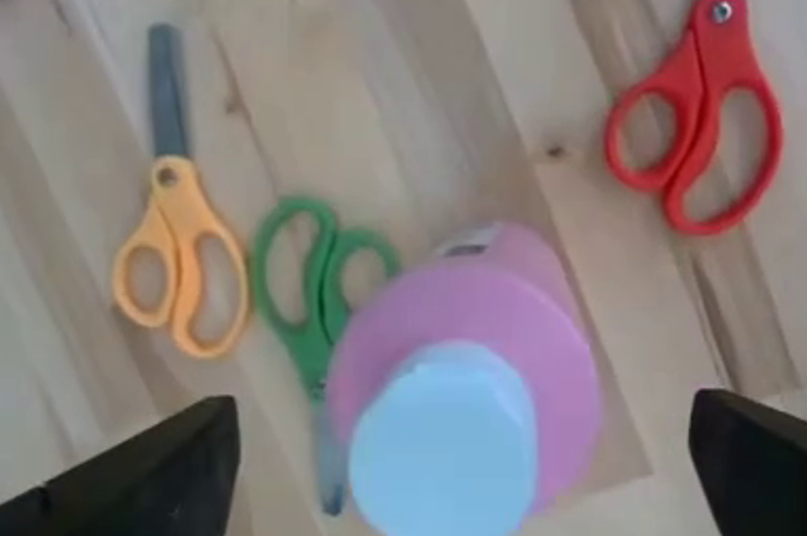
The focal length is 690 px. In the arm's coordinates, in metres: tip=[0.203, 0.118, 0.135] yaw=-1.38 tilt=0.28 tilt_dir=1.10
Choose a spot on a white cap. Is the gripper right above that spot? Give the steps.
White cap: pixel (444, 452)
Where the gripper would land: (487, 436)
Offset right in the picture ~ -0.005 m
Offset up in the picture ~ 0.001 m
Picture right, in the arm's axes = (cos(yaw), sin(yaw)) = (cos(-1.38), sin(-1.38)) = (0.190, -0.982)
Picture up, in the arm's axes = (-sin(yaw), cos(yaw)) = (0.982, 0.190)
Move = offset right * picture right + offset up * picture up = -0.005 * (0.190, -0.982) + 0.001 * (0.982, 0.190) = (0.000, 0.005) m
Goal = tip + move = (0.203, 0.118) + (0.000, 0.005) = (0.203, 0.123) m
Length of the move = sqrt(0.000**2 + 0.005**2) = 0.005 m
Lined up (within 0.02 m)? 0.005 < 0.02, so yes
